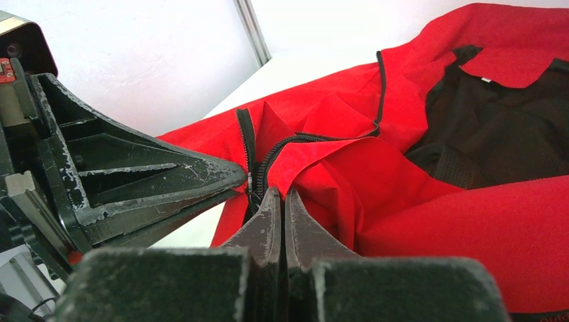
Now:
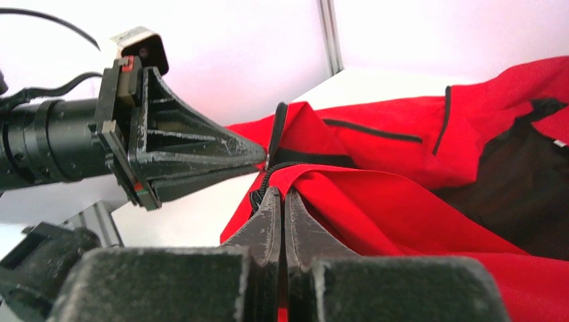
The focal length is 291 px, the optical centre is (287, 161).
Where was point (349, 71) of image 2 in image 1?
[278, 58]
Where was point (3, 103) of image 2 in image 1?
moved
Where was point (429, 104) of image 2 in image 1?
[364, 72]
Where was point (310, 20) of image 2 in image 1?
[227, 12]
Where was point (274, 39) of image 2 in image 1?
[193, 35]
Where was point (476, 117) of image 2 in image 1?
[411, 73]
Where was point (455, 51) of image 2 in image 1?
[375, 19]
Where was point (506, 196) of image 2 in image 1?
[459, 136]
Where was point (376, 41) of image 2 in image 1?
[298, 24]
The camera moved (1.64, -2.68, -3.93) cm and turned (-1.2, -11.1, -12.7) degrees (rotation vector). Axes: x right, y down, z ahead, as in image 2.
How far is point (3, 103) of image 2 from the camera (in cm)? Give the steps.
In image 1: it moved, so can't triangulate
Depth ~ 18.4 cm
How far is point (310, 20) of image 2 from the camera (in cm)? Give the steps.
In image 1: (227, 12)
Lens distortion: small
With the camera's turn undone = (227, 12) rotated by (1.2, 11.1, 12.7) degrees = (318, 2)
Shift in y = 2 - 20 = -18 px
Pixels from centre = 2 - 161 = -159 px
Depth = (focal length * move down - pixels from centre * move ahead) / shift = (291 * (-2.68) - (-159) * (-3.93)) / (-18) = (-779.88 - 624.87) / (-18) = -1404.75 / (-18) = 78.0 cm
